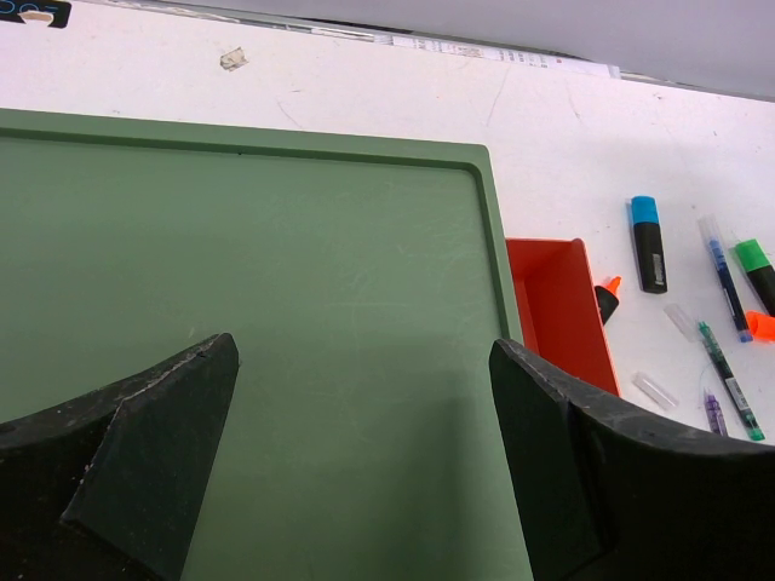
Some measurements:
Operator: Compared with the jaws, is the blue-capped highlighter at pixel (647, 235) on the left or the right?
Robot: I'd say right.
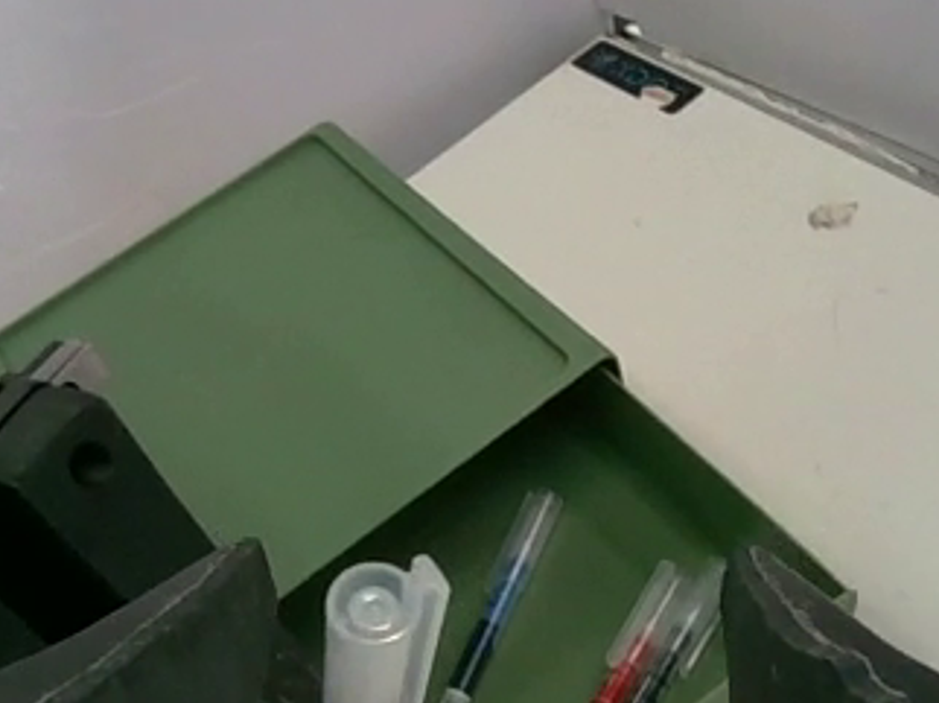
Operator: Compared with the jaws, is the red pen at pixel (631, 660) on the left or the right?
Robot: I'd say right.
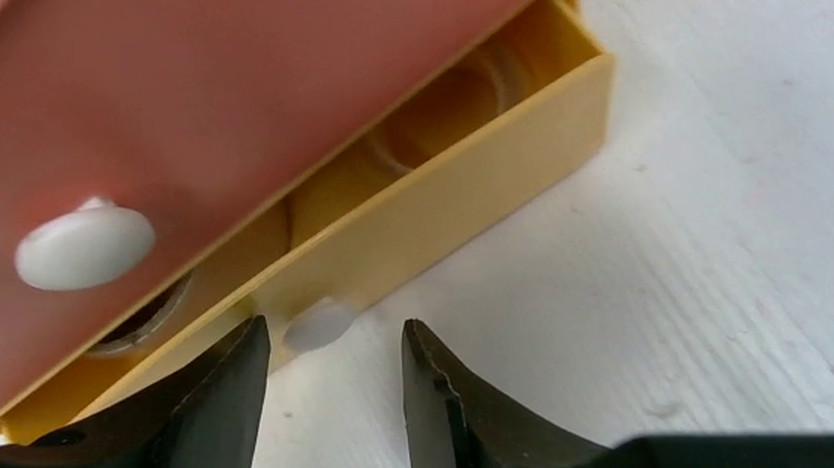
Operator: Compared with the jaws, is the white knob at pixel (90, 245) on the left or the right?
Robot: I'd say left.
